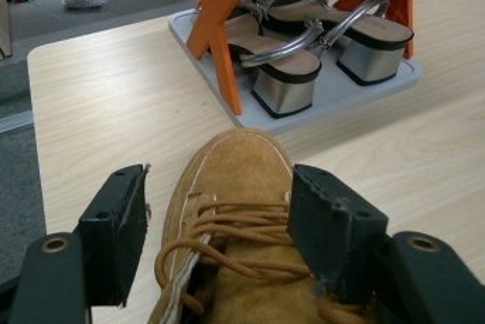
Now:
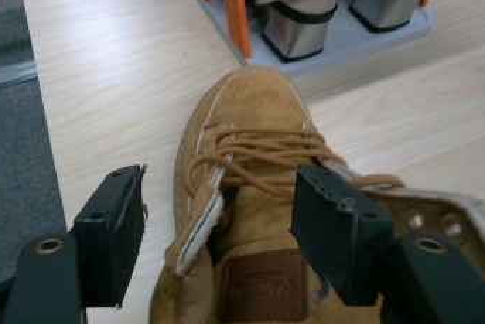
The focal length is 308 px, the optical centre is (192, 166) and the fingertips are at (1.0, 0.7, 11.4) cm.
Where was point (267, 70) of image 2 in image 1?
[253, 133]
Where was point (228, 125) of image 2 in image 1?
[210, 196]
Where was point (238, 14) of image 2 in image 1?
[226, 76]
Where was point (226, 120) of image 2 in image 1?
[209, 190]
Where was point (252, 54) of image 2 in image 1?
[242, 111]
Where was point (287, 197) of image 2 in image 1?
[265, 279]
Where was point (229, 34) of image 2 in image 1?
[220, 92]
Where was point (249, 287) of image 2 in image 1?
out of view
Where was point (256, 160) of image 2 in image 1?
[236, 236]
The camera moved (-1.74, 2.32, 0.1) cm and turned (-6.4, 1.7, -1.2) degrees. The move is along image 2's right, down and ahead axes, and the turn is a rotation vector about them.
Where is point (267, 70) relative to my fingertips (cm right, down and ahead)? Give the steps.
In image 1: (253, 133)
Lens distortion: small
Without the rotation = (253, 133) rotated by (6.4, -1.7, 1.2) degrees = (246, 99)
Parallax in y = 99 - 70 = 29 px
Pixels from centre = 99 - 166 = -67 px
Depth = (focal length * move down - pixels from centre * move ahead) / parallax = (308 * 2.32 - (-67) * 0.1) / 29 = (714.56 - (-6.7)) / 29 = 721.26 / 29 = 24.9 cm
Right of the camera = (x - centre x) * depth / focal length = (267 - 192) * 24.9 / 308 = 6.1 cm
Down from the camera = (y - centre y) * depth / focal length = (70 - 166) * 24.9 / 308 = -7.8 cm
From the fingertips = (right, down, depth) - fingertips = (6.1, -7.8, 24.9) - (1.0, 0.7, 11.4) = (5.1, -8.5, 13.5) cm
Between the fingers? no
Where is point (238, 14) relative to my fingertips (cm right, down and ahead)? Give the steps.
In image 1: (226, 76)
Lens distortion: small
Without the rotation = (226, 76) rotated by (6.4, -1.7, 1.2) degrees = (220, 38)
Parallax in y = 38 - 14 = 24 px
Pixels from centre = 38 - 166 = -128 px
Depth = (focal length * move down - pixels from centre * move ahead) / parallax = (308 * 2.32 - (-128) * 0.1) / 24 = (714.56 - (-12.8)) / 24 = 727.36 / 24 = 30.3 cm
Right of the camera = (x - centre x) * depth / focal length = (238 - 192) * 30.3 / 308 = 4.5 cm
Down from the camera = (y - centre y) * depth / focal length = (14 - 166) * 30.3 / 308 = -15.0 cm
From the fingertips = (right, down, depth) - fingertips = (4.5, -15.0, 30.3) - (1.0, 0.7, 11.4) = (3.5, -15.7, 18.9) cm
Between the fingers? no
